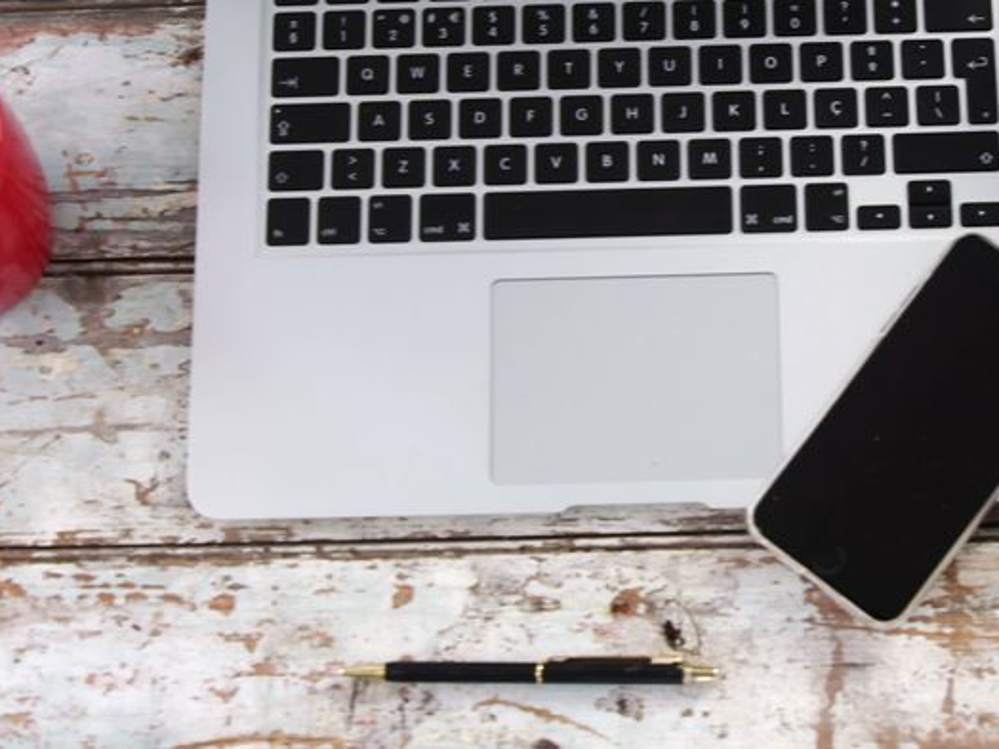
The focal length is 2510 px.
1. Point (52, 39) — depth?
0.991 m
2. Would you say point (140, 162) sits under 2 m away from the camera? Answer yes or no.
yes
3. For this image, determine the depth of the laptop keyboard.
0.945 m
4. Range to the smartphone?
0.918 m
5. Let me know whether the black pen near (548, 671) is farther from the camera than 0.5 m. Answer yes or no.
yes
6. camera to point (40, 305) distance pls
0.964 m
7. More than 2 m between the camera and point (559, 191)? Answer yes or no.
no
